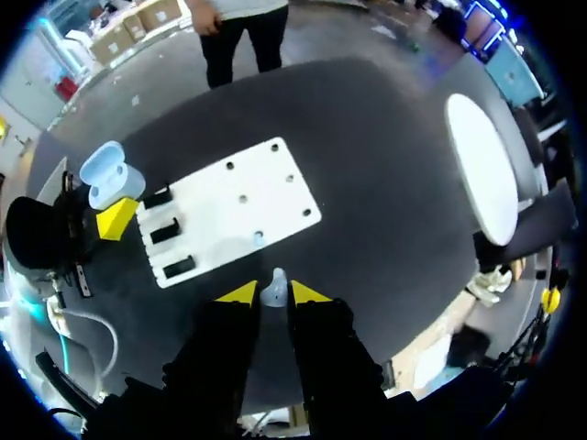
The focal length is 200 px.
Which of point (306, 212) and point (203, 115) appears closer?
point (306, 212)

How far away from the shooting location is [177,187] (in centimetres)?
29.6

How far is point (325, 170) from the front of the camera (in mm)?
320

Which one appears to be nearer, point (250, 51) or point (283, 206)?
point (283, 206)

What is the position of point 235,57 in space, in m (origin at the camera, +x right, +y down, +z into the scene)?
(-0.398, -1.333, 1.213)

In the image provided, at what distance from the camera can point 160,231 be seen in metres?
0.260

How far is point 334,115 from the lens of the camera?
34.1 centimetres

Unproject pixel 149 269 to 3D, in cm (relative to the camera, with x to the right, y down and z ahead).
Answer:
(-23.5, 9.7, 27.4)

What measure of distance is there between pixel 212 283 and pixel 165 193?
0.531ft

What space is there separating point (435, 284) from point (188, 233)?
1.602 feet

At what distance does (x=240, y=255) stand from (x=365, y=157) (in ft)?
0.918

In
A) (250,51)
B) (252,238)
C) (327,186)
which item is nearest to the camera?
(252,238)

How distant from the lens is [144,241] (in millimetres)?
278

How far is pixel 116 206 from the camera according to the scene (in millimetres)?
110

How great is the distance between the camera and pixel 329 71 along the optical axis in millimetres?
365

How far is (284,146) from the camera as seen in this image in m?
0.317

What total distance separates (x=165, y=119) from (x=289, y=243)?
1.176 feet
